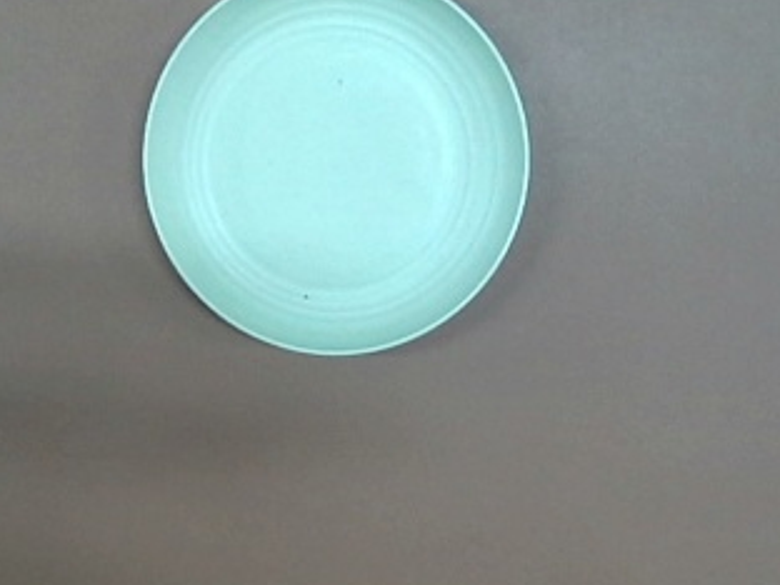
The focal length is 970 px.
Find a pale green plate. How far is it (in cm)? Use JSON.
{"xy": [338, 148], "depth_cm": 57.9}
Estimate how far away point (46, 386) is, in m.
0.616
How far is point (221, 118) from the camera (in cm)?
57.4
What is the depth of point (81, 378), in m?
0.614
